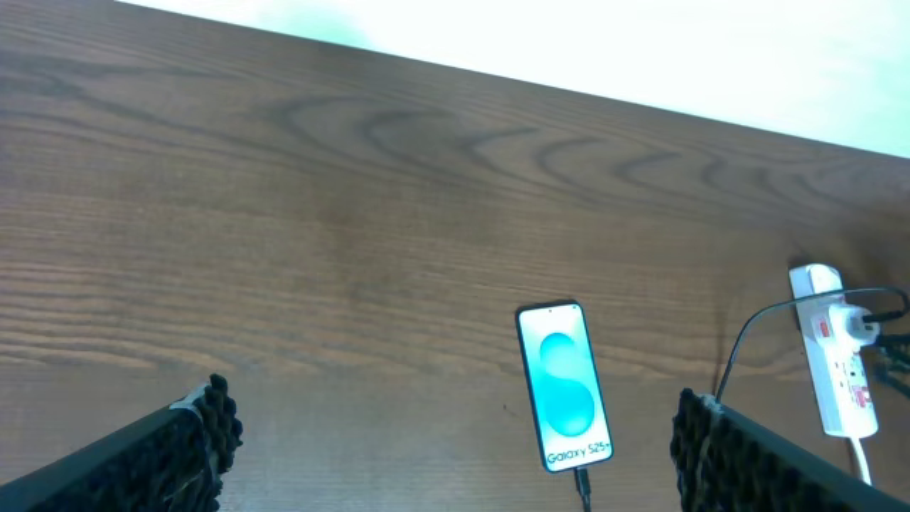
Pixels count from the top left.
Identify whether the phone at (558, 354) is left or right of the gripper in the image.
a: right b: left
a
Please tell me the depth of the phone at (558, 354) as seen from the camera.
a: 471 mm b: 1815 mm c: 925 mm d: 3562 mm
a
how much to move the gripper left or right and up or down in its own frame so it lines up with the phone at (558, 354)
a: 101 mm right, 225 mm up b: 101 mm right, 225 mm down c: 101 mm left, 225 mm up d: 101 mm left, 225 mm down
b
